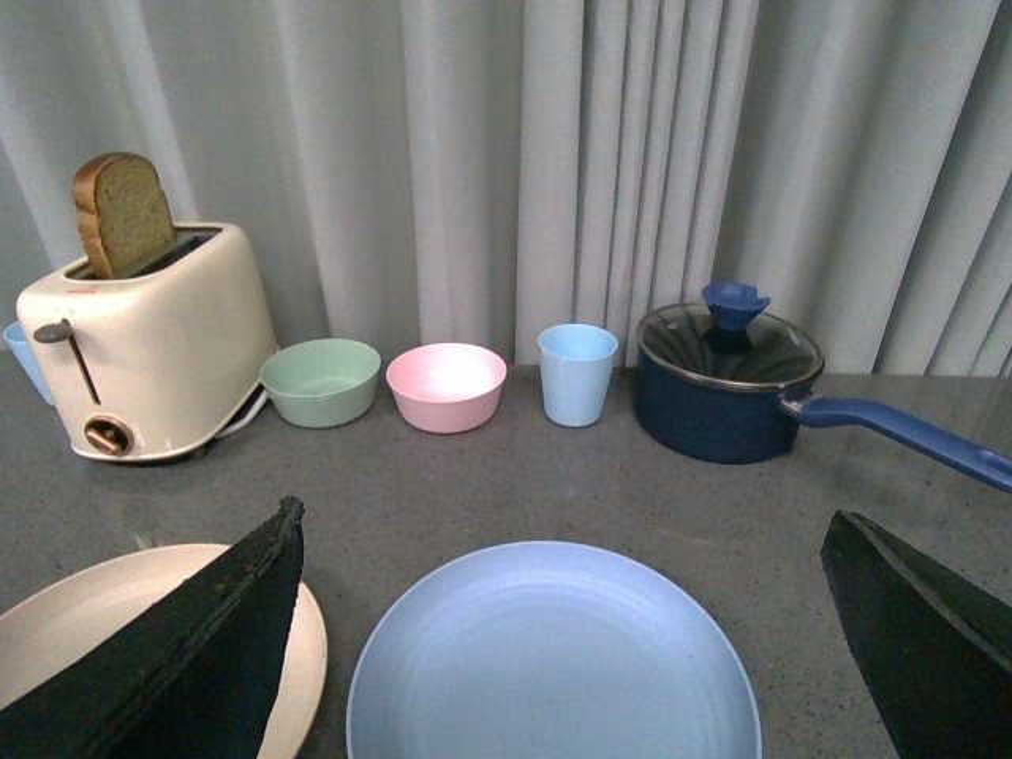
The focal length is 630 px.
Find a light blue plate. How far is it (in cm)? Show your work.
Pixel: (554, 655)
Endpoints: (364, 649), (734, 649)
Size in the image = 734 - 364 = 370 px
Real size ~ 21.7 cm
Depth = focal length * real size / size in the image = 630 * 21.7 / 370 = 36.9 cm
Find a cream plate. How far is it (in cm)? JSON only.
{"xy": [64, 625], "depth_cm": 39.0}
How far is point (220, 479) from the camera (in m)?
0.538
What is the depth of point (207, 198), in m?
0.636
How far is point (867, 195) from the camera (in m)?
0.634
